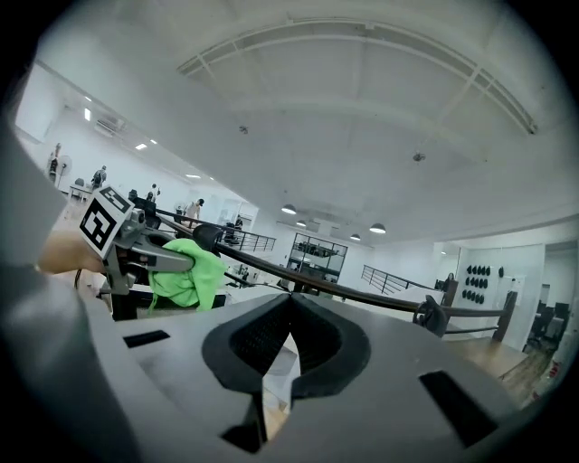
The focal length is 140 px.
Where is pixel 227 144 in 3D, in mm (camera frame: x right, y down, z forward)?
(-1643, -2171, 3027)

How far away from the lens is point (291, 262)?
8674mm

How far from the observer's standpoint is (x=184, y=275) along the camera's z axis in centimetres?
20.0

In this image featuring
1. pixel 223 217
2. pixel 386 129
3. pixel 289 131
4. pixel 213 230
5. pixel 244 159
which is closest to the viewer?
pixel 213 230

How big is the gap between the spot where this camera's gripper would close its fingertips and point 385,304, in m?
1.154

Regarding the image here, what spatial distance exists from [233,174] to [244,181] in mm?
554

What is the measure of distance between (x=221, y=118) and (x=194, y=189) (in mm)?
7099

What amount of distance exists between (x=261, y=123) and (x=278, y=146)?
2.625 feet

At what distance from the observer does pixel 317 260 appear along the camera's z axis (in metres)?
8.687

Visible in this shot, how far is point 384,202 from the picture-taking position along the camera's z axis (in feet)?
14.857

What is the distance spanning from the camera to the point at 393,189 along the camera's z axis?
12.169ft

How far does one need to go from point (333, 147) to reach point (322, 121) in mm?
796

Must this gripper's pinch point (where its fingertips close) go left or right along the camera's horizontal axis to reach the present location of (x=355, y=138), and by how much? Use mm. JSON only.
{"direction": "right", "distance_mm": 1435}

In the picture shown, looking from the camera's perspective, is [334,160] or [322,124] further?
[334,160]

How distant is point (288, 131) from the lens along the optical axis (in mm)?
2794

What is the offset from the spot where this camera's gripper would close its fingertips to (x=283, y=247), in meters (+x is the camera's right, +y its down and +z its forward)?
(-0.482, 1.200, 8.711)

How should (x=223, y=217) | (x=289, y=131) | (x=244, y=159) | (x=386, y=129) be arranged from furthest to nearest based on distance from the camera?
(x=223, y=217)
(x=244, y=159)
(x=289, y=131)
(x=386, y=129)

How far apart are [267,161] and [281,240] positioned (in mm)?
5740

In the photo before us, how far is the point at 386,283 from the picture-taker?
190.90 inches

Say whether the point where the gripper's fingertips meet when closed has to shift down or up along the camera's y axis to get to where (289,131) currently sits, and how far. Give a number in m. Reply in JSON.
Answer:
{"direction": "up", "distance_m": 2.293}

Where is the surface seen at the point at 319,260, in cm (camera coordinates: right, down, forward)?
(186.9, 214.2, 867.5)

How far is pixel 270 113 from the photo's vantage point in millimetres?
2358

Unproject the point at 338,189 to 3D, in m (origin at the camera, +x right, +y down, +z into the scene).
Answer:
(1.760, -1.431, 4.802)

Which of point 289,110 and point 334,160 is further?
point 334,160

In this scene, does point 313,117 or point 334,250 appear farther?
point 334,250

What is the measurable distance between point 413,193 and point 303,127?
3922 mm

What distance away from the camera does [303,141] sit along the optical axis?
3.017m
